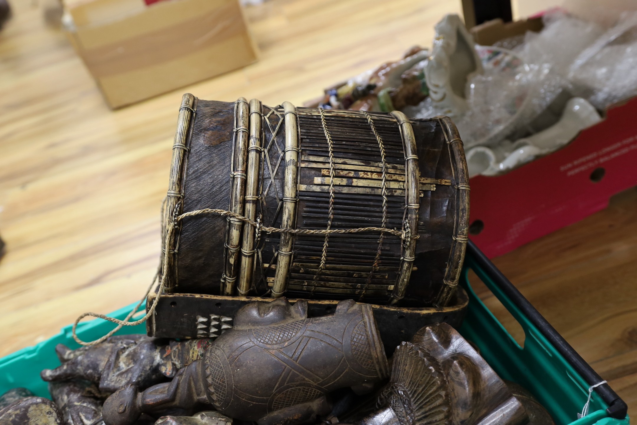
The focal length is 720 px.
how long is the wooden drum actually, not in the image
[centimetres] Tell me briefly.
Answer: 32 cm or so.
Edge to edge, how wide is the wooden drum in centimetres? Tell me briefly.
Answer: Best guess: 20 cm.
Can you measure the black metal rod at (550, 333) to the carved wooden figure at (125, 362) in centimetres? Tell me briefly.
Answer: Around 48 cm.
